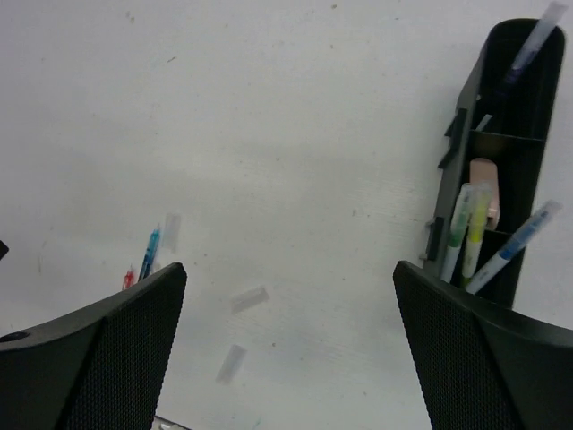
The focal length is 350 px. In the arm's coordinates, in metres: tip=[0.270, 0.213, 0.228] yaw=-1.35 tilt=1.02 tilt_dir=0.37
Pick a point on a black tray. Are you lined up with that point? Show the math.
Black tray: at (514, 107)
Where the gripper would land, going straight down: (344, 263)
Error right in the image ~ 0.148 m
Error up in the image ~ 0.127 m
Image right, in the arm's axes = (cos(yaw), sin(yaw)) = (cos(-1.35), sin(-1.35)) = (0.219, -0.976)
Image up, in the arm's axes = (-sin(yaw), cos(yaw)) = (0.976, 0.219)
Move = error right * image right + error up * image up = 0.148 * (0.219, -0.976) + 0.127 * (0.976, 0.219) = (0.156, -0.117) m
New position = tip + move = (0.270, 0.213) + (0.156, -0.117) = (0.426, 0.096) m
Distance to move = sqrt(0.156**2 + (-0.117)**2) = 0.195 m
Lined up (within 0.02 m)? 0.195 >= 0.02, so no
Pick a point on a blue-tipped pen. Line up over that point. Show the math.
Blue-tipped pen: at (520, 242)
Where the gripper would land, going straight down: (344, 263)
Error right in the image ~ 0.128 m
Error up in the image ~ 0.013 m
Image right, in the arm's axes = (cos(yaw), sin(yaw)) = (cos(-1.35), sin(-1.35)) = (0.219, -0.976)
Image up, in the arm's axes = (-sin(yaw), cos(yaw)) = (0.976, 0.219)
Move = error right * image right + error up * image up = 0.128 * (0.219, -0.976) + 0.013 * (0.976, 0.219) = (0.041, -0.122) m
New position = tip + move = (0.270, 0.213) + (0.041, -0.122) = (0.311, 0.091) m
Distance to move = sqrt(0.041**2 + (-0.122)**2) = 0.129 m
Lined up before moving (within 0.02 m)? 0.129 >= 0.02, so no
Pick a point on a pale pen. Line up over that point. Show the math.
Pale pen: at (537, 36)
Where the gripper would land, going straight down: (344, 263)
Error right in the image ~ 0.149 m
Error up in the image ~ 0.158 m
Image right, in the arm's axes = (cos(yaw), sin(yaw)) = (cos(-1.35), sin(-1.35)) = (0.219, -0.976)
Image up, in the arm's axes = (-sin(yaw), cos(yaw)) = (0.976, 0.219)
Move = error right * image right + error up * image up = 0.149 * (0.219, -0.976) + 0.158 * (0.976, 0.219) = (0.187, -0.111) m
New position = tip + move = (0.270, 0.213) + (0.187, -0.111) = (0.457, 0.102) m
Distance to move = sqrt(0.187**2 + (-0.111)**2) = 0.217 m
Lined up before moving (within 0.02 m)? 0.217 >= 0.02, so no
